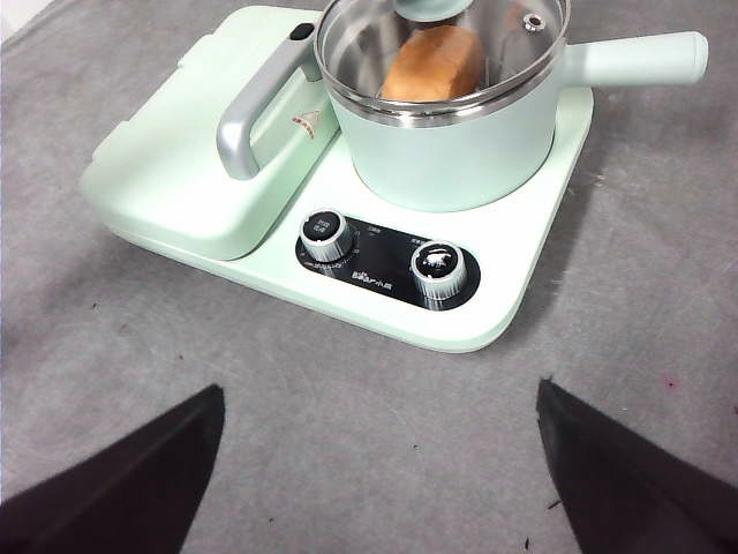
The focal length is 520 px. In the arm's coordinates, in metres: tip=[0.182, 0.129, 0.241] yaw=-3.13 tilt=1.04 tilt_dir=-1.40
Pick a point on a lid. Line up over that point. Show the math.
Lid: at (362, 34)
Where the gripper would land: below the image
Offset right in the image: about -0.029 m
Offset up in the image: about 0.286 m
Image right, in the arm's axes = (cos(yaw), sin(yaw)) = (cos(-3.13), sin(-3.13)) = (-1.000, -0.012)
Image up, in the arm's axes = (-sin(yaw), cos(yaw)) = (0.012, -1.000)
Move = offset right * image right + offset up * image up = -0.029 * (-1.000, -0.012) + 0.286 * (0.012, -1.000) = (0.032, -0.286) m
Target = tip + move = (0.182, 0.129) + (0.032, -0.286) = (0.214, -0.157) m
Length of the move = sqrt(0.032^2 + (-0.286)^2) = 0.288 m
Already lined up (within 0.02 m)? 0.288 >= 0.02, so no
